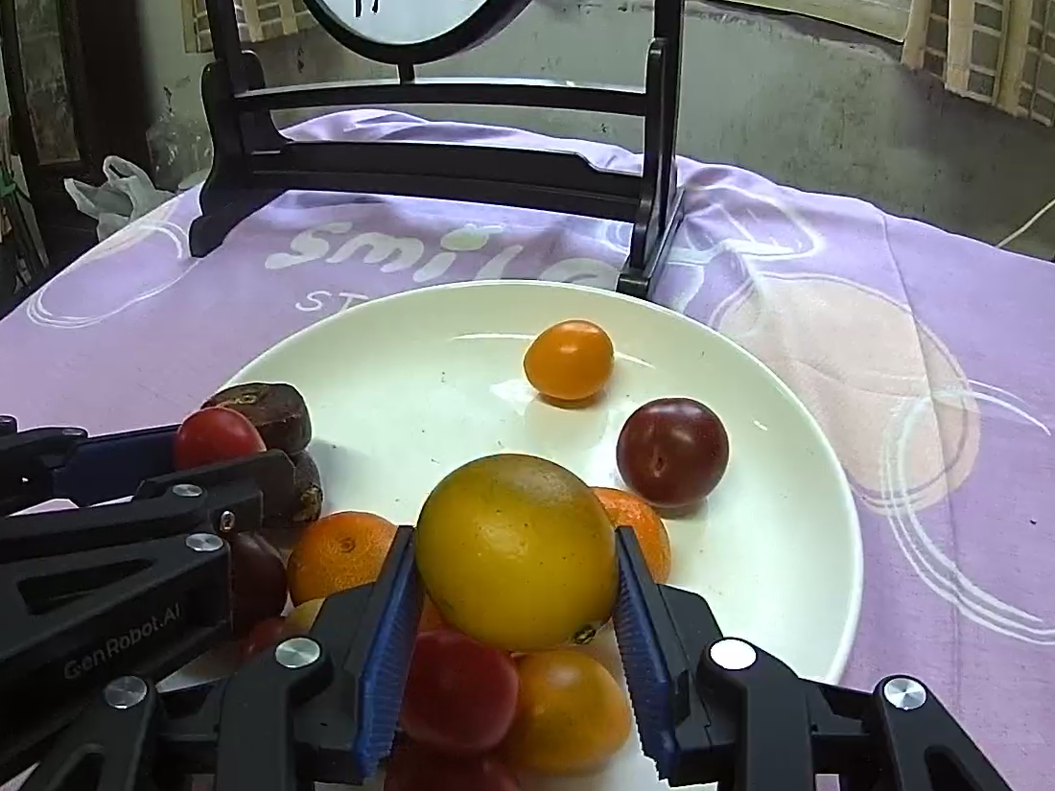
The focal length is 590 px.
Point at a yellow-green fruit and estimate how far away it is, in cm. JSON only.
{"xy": [516, 543], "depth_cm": 9.7}
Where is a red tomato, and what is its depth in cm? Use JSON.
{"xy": [463, 686], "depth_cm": 11.4}
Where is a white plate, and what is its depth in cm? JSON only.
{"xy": [415, 386], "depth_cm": 27.2}
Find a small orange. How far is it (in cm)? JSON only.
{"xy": [346, 546], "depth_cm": 16.7}
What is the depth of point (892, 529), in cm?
19.9
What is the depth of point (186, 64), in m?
1.119
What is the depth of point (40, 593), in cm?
6.2
